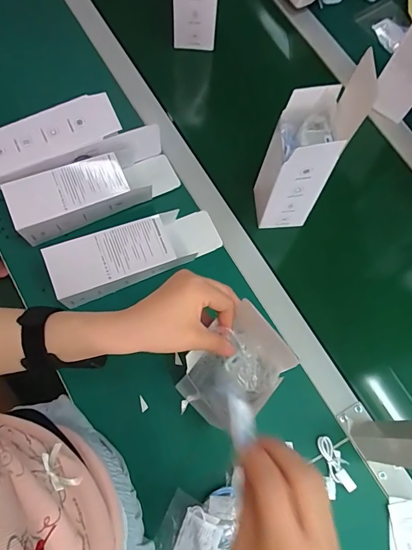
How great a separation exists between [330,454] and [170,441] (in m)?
0.212

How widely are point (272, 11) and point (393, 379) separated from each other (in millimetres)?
809

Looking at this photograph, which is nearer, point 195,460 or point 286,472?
point 286,472

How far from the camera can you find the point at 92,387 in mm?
510

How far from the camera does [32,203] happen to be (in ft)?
1.753

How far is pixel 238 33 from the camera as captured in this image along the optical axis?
807 mm

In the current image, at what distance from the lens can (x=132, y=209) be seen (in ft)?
2.044

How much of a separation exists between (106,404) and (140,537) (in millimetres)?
172

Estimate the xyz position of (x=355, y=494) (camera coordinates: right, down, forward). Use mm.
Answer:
(195, 291, 491)

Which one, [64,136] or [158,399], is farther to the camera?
[64,136]

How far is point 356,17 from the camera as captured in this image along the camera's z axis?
0.781 m

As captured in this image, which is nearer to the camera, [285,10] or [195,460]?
[195,460]

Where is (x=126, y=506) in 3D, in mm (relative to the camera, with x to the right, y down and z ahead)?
(-86, 249, 391)

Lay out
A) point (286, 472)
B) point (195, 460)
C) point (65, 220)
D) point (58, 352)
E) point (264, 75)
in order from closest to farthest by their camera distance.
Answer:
point (286, 472), point (58, 352), point (195, 460), point (65, 220), point (264, 75)

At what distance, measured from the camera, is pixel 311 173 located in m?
0.505

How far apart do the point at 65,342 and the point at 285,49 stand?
30.15 inches

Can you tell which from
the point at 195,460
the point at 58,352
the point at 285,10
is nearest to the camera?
the point at 58,352

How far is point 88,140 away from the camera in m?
0.573

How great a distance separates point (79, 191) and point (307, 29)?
562 mm

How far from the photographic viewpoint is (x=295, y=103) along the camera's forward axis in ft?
1.597

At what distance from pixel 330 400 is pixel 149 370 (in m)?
0.254

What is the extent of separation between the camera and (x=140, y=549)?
0.384 meters

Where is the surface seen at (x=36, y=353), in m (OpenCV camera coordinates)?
(-0.153, 0.073, 0.341)
